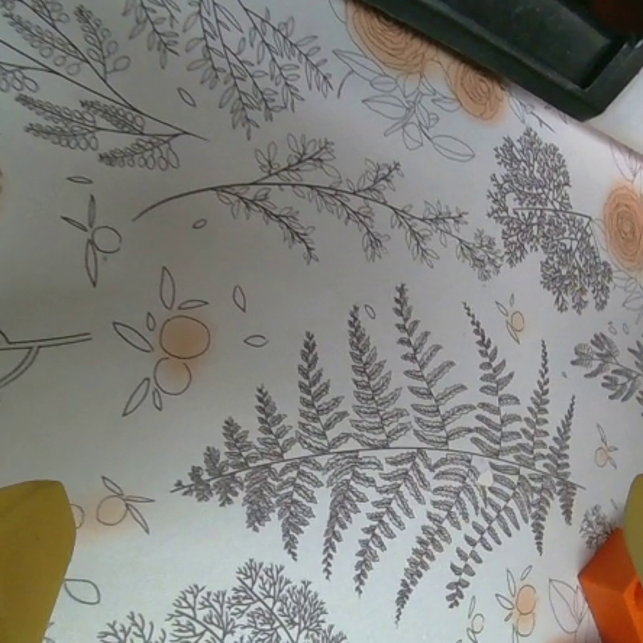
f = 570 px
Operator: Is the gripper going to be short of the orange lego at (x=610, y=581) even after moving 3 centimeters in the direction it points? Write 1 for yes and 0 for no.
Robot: 1
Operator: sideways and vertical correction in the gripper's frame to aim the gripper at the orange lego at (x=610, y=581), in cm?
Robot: 10.1 centimeters to the right / 11.8 centimeters down
